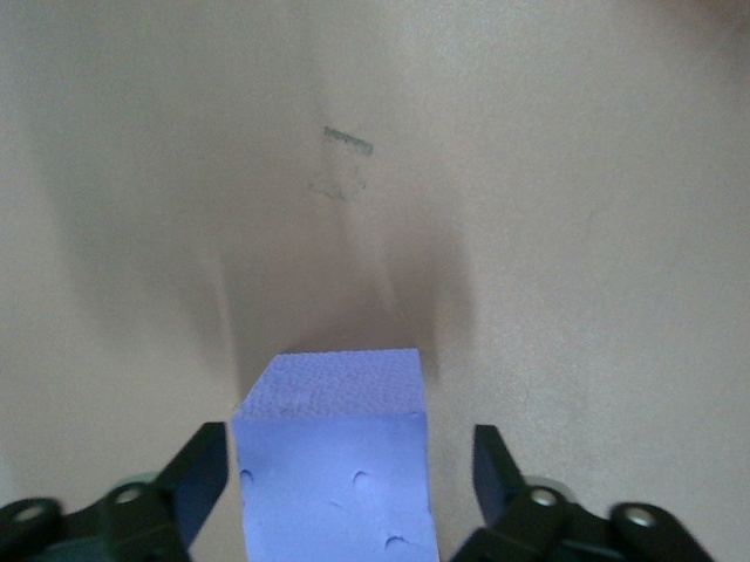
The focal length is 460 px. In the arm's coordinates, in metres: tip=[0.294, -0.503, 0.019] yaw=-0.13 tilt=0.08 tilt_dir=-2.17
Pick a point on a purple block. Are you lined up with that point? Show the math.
Purple block: pixel (333, 463)
Where the gripper would land: (350, 457)
Offset right in the picture ≈ -0.001 m
Offset up in the picture ≈ 0.017 m
Picture right, in the arm's axes = (cos(yaw), sin(yaw)) = (cos(-0.13), sin(-0.13)) = (0.992, -0.130)
Picture up, in the arm's axes = (-sin(yaw), cos(yaw)) = (0.130, 0.992)
Move = offset right × picture right + offset up × picture up = -0.001 × (0.992, -0.130) + 0.017 × (0.130, 0.992) = (0.001, 0.017) m
Goal = tip + move = (0.294, -0.503) + (0.001, 0.017) = (0.295, -0.486) m
Distance to move = √(0.001² + 0.017²) = 0.017 m
Lined up (within 0.02 m)? 0.017 < 0.02, so yes
